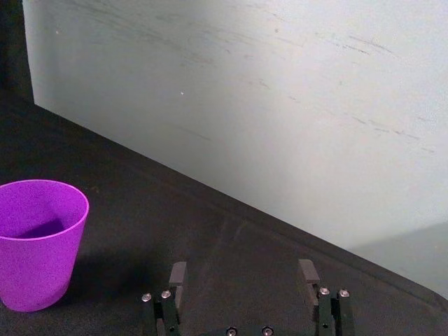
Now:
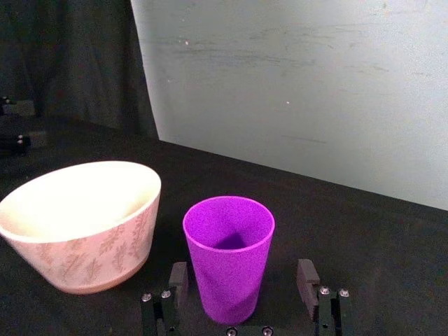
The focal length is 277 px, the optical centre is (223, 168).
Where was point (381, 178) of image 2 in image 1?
[249, 181]
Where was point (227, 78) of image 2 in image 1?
[125, 51]
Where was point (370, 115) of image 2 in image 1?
[250, 124]
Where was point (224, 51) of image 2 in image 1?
[126, 21]
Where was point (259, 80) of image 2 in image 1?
[157, 63]
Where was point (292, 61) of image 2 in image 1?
[192, 54]
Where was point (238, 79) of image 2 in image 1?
[136, 55]
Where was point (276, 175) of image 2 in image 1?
[142, 163]
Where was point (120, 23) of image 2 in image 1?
out of view
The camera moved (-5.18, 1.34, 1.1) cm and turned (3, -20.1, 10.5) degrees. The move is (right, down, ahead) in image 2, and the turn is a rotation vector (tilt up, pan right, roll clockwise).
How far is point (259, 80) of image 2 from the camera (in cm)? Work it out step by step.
In image 1: (157, 63)
Lens distortion: small
Corrected for the turn = (157, 63) rotated by (-3, 20.1, -10.5) degrees = (239, 87)
Parallax in x = 239 - 259 = -20 px
Pixels from centre = 239 - 223 = 16 px
Depth = (focal length * move right - pixels from centre * move ahead) / parallax = (277 * (-5.18) - 16 * 1.1) / (-20) = (-1434.86 - 17.6) / (-20) = -1452.46 / (-20) = 72.6 cm
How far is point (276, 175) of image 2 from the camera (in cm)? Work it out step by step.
In image 1: (142, 163)
Lens distortion: small
Corrected for the turn = (142, 163) rotated by (-3, 20.1, -10.5) degrees = (243, 183)
Parallax in x = 243 - 276 = -33 px
Pixels from centre = 243 - 223 = 20 px
Depth = (focal length * move right - pixels from centre * move ahead) / parallax = (277 * (-5.18) - 20 * 1.1) / (-33) = (-1434.86 - 22) / (-33) = -1456.86 / (-33) = 44.1 cm
